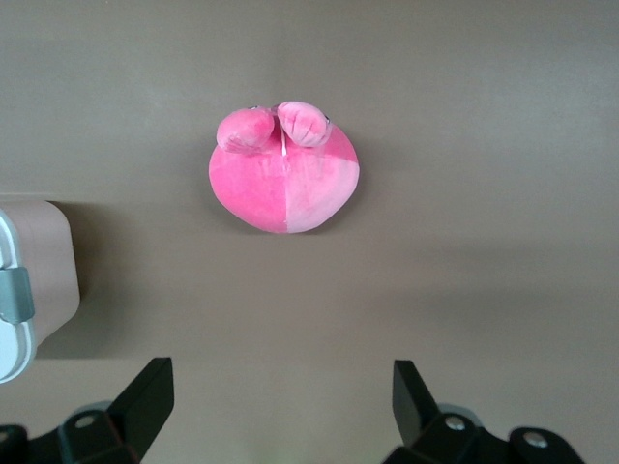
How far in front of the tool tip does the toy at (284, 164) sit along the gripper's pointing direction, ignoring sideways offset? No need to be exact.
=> I'd say 10in.
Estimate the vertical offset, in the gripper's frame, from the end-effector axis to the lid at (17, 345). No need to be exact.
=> Go 4in down.
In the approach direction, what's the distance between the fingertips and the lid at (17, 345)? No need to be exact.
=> Looks like 11in.
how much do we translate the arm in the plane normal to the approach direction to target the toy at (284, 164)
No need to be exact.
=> 1in left and 4in up, then it's aligned.
